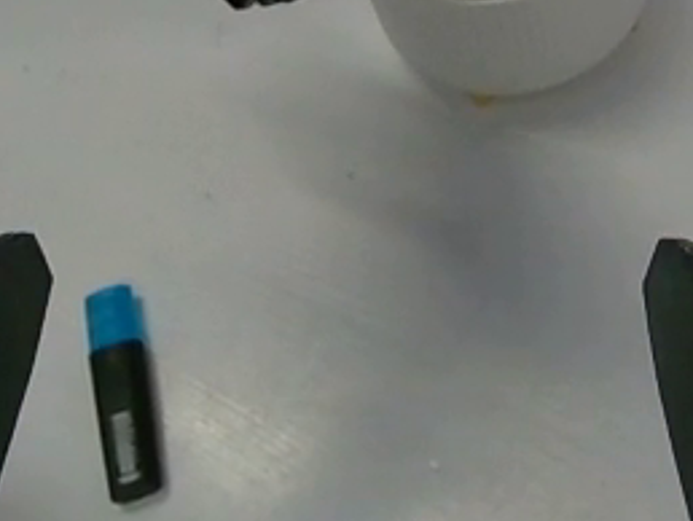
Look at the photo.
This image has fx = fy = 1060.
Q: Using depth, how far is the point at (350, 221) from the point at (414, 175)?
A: 4.0 cm
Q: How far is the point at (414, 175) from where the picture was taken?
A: 53.4 cm
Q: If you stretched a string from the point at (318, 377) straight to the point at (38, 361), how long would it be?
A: 14.8 cm
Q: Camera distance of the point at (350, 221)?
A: 53.3 cm
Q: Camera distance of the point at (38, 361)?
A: 54.4 cm
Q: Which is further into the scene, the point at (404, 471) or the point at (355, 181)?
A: The point at (355, 181)
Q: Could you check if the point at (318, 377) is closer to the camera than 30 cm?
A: No
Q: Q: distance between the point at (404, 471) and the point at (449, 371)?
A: 4.8 cm
